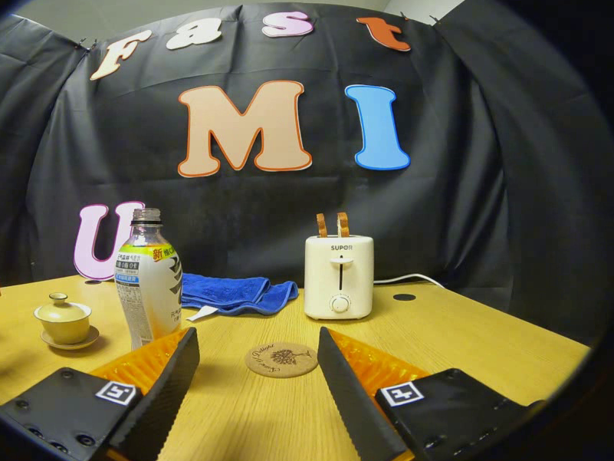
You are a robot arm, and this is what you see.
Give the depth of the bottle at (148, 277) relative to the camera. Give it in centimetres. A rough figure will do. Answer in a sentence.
The bottle at (148, 277) has a depth from the camera of 17 centimetres.

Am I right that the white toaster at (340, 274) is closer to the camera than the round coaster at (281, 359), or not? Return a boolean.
false

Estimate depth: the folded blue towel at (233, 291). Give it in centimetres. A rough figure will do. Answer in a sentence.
In this image, the depth of the folded blue towel at (233, 291) is roughly 54 centimetres.

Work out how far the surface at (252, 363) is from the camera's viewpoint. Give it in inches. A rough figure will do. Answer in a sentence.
The surface at (252, 363) is at a depth of 10 inches.

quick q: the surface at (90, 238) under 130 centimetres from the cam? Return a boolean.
true

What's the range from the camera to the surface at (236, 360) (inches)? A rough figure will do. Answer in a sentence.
The estimated depth of the surface at (236, 360) from the camera is 11 inches.

